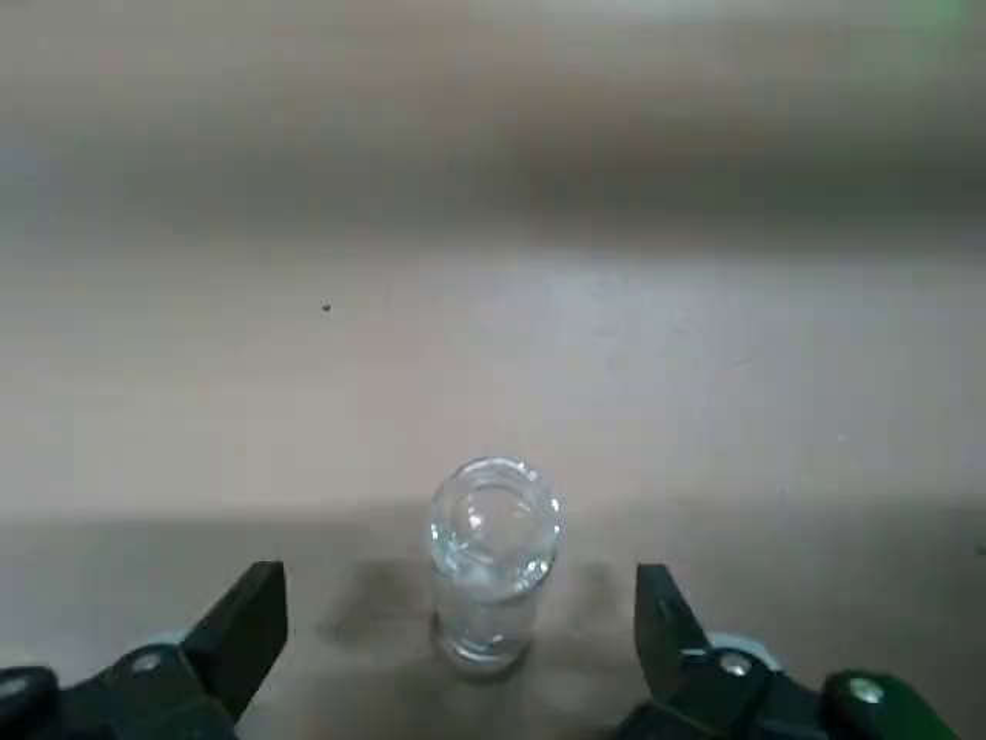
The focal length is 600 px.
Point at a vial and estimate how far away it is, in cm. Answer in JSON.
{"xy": [495, 523], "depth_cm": 14.0}
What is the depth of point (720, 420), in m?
0.202
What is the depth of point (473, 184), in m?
0.270
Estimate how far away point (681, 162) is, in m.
0.283
